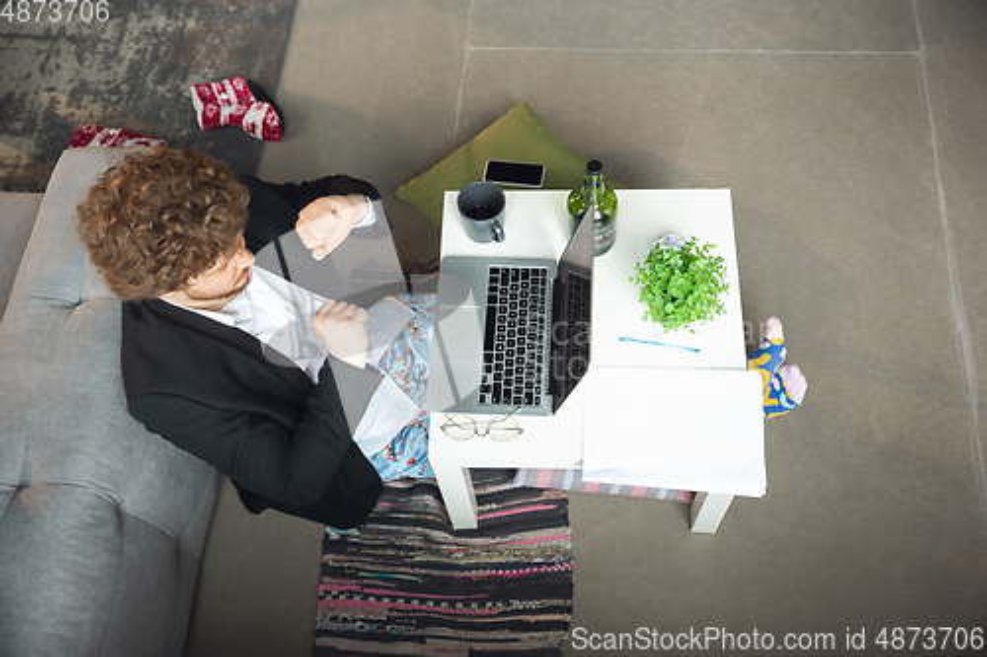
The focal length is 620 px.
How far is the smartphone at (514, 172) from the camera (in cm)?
183.1
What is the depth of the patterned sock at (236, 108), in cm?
240.6
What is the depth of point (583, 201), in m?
1.443
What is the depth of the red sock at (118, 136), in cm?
234.4
